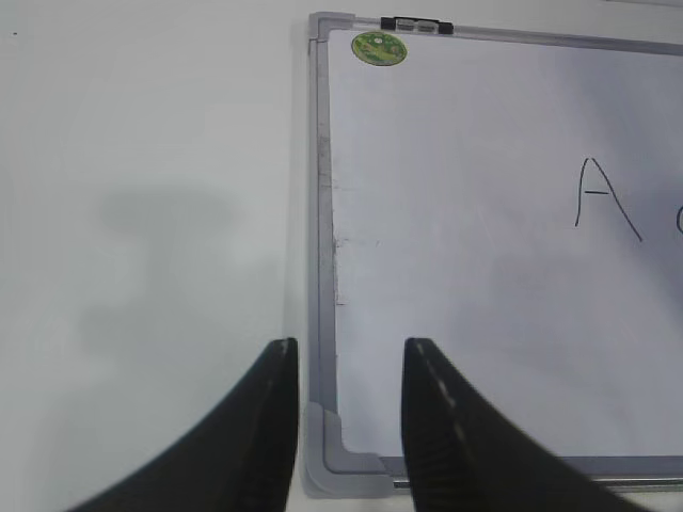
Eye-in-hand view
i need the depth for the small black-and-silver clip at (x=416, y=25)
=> 0.504 m
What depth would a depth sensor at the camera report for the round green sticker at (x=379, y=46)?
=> 0.479 m
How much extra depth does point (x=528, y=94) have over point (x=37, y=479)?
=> 0.211 m
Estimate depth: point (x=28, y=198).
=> 0.345 m
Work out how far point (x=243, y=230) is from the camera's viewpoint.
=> 0.349 m
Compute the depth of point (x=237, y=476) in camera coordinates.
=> 0.068 m
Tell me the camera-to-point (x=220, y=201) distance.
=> 0.362 m
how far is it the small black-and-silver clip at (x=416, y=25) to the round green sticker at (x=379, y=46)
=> 0.054 m
